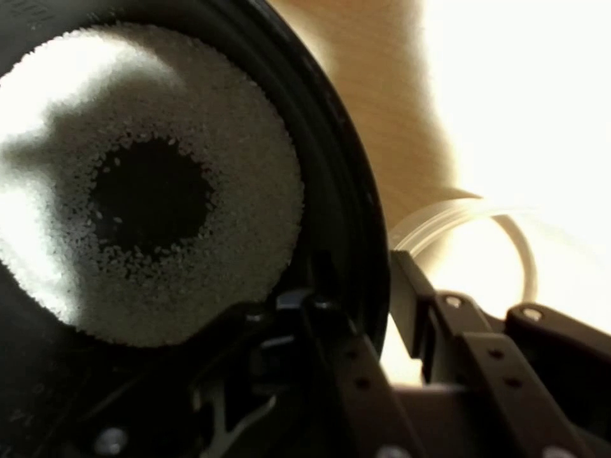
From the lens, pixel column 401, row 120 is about 11.1 in away.
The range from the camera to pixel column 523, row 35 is 10.8 in.
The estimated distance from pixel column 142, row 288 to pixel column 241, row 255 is 2.5 in.
